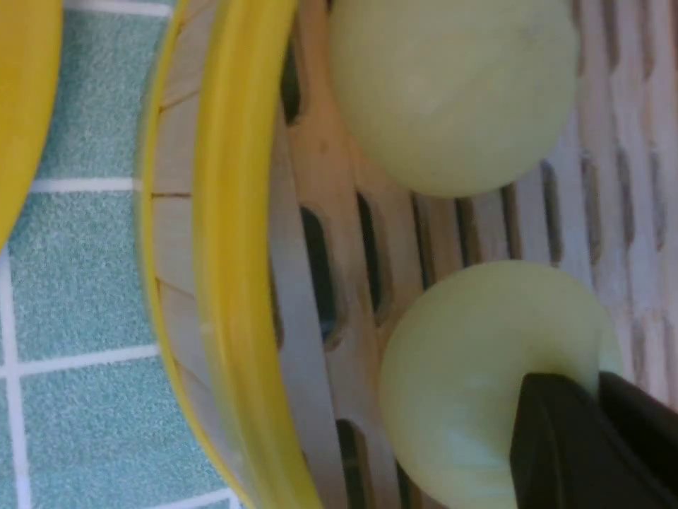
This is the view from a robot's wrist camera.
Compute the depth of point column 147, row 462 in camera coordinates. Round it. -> around 15 cm
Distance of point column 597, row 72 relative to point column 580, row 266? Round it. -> around 5 cm
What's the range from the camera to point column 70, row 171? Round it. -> around 14 cm
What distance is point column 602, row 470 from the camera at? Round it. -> around 9 cm
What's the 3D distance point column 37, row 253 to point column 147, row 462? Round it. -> around 6 cm
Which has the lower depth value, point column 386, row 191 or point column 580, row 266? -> point column 386, row 191
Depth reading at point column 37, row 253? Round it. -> around 14 cm
